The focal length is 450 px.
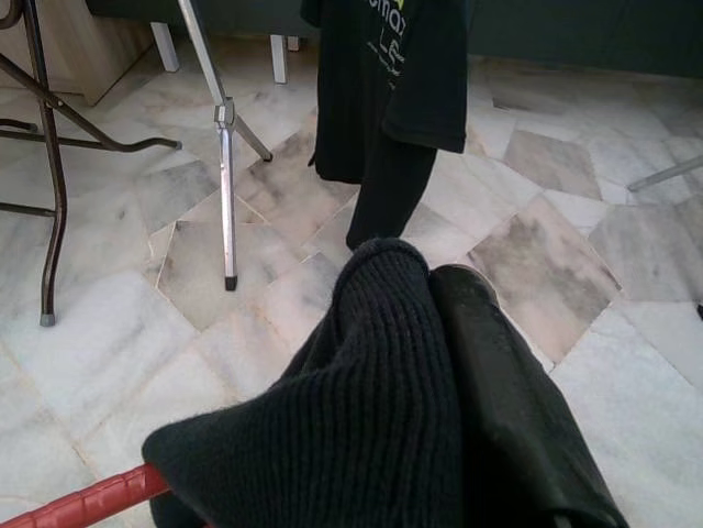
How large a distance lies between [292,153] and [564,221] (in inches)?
30.32

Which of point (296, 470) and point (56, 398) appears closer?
point (296, 470)

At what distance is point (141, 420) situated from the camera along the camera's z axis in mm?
792

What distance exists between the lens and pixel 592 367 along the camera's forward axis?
88.9 cm

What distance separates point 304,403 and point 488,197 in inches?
47.69

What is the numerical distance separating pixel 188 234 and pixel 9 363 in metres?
0.433

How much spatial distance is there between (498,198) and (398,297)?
120.6cm

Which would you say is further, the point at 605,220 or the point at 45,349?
the point at 605,220

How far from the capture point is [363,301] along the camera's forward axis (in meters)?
0.072

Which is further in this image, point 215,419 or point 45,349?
point 45,349

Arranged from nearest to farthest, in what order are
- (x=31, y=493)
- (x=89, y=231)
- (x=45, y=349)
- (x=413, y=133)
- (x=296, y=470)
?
(x=296, y=470)
(x=413, y=133)
(x=31, y=493)
(x=45, y=349)
(x=89, y=231)

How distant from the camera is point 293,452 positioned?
0.065m

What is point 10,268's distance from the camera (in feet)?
3.238

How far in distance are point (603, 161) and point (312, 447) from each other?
1.511 metres

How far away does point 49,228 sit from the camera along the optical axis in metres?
1.065

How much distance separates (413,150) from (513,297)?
49.6 cm

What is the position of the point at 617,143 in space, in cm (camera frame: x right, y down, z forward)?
(83.9, -35.9, 138.8)

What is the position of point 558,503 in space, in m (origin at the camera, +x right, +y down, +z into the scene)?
(0.032, 0.038, 0.068)

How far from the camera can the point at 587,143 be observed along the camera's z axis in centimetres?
138.1

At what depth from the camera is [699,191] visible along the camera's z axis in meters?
1.253

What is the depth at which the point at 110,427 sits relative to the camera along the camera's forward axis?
2.569 feet

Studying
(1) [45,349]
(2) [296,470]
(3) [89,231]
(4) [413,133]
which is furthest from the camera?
(3) [89,231]

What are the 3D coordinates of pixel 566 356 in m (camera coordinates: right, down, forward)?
(0.439, 0.205, 0.902)
